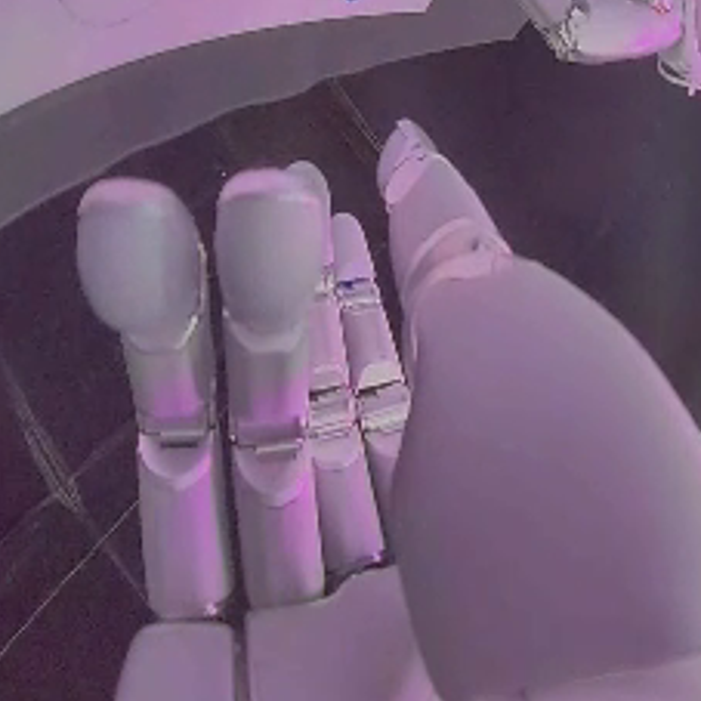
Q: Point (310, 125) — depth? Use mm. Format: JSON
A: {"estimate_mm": 795}
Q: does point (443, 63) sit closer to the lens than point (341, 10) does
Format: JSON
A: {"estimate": false}
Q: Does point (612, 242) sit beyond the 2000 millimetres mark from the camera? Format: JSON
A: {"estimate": false}
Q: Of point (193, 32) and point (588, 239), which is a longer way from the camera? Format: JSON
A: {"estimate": "point (588, 239)"}
